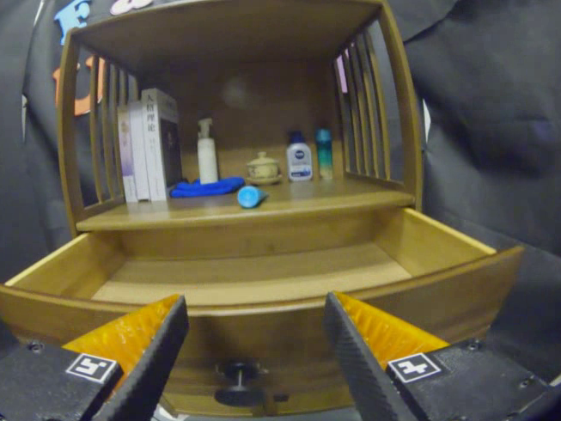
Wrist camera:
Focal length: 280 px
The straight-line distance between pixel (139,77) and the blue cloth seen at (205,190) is 16.0 inches.
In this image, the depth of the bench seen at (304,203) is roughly 16.2 inches.
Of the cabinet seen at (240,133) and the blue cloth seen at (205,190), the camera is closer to the blue cloth.
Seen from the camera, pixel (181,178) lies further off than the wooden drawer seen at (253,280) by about 10.3 inches.
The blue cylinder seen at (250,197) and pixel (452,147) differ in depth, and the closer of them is the blue cylinder seen at (250,197).
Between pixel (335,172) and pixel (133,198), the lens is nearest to pixel (133,198).
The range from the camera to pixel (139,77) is 22.6 inches.
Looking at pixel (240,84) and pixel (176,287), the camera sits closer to pixel (176,287).
